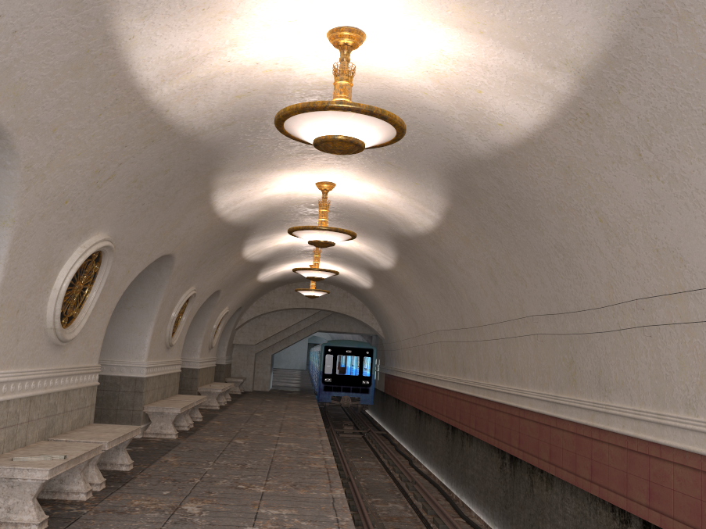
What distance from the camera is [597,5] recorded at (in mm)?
4059

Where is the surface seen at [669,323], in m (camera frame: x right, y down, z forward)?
(2.55, 0.48, 5.58)

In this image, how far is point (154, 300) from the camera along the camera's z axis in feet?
37.3

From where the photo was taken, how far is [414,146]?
769 cm

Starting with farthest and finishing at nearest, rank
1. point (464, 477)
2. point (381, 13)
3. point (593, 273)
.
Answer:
point (464, 477) → point (593, 273) → point (381, 13)

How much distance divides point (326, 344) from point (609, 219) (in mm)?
21404

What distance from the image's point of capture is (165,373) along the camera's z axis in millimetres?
12997

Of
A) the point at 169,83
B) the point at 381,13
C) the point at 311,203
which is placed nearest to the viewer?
the point at 381,13

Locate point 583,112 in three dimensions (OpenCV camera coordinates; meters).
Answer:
(1.71, -1.12, 5.13)

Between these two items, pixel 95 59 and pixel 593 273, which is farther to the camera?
pixel 593 273

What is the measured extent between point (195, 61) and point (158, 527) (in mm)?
3867

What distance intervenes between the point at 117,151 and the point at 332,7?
2388mm

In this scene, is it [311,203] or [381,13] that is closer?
[381,13]

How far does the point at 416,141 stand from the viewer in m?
7.51

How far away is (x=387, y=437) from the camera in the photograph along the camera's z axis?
21.8 metres

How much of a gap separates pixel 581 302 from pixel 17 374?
548cm

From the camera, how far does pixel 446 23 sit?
4.97 meters

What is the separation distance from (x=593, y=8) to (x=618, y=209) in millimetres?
2037

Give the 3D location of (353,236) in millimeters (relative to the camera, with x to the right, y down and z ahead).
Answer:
(0, -404, 9953)

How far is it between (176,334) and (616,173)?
9.97 m

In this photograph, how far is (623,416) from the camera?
6433 millimetres

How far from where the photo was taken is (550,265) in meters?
7.58
